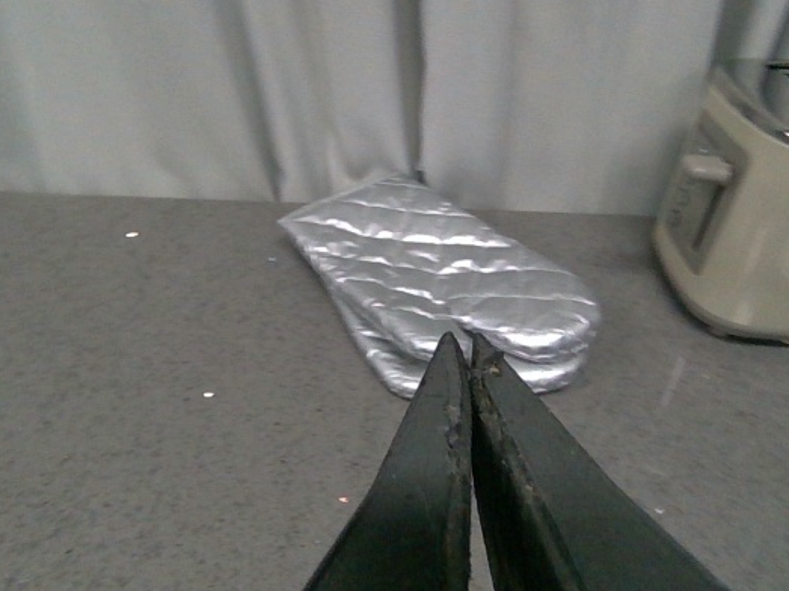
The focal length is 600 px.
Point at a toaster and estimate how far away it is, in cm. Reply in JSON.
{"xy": [767, 225], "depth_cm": 42.2}
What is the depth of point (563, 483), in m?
0.066
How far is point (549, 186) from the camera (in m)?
0.628
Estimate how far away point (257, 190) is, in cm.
63.9
